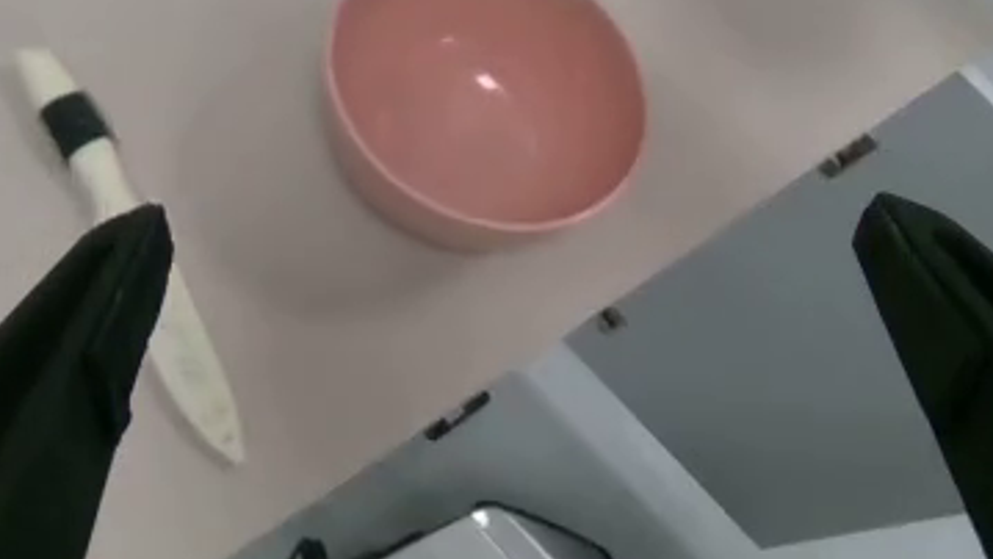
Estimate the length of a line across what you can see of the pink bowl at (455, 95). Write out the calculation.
True size ≈ 14.0 cm
Edges: (330, 95), (640, 95)
Size in pixels = 640 - 330 = 310 px
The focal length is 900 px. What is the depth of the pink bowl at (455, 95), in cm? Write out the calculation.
Distance from the camera = focal length · true size / size in pixels = 900 · 14.0 / 310 = 40.6 cm
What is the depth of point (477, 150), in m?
0.447
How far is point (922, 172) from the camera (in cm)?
68.9
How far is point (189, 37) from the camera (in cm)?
43.0
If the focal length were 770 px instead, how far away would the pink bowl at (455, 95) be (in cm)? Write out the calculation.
Distance from the camera = focal length · true size / size in pixels = 770 · 14.0 / 310 = 34.8 cm
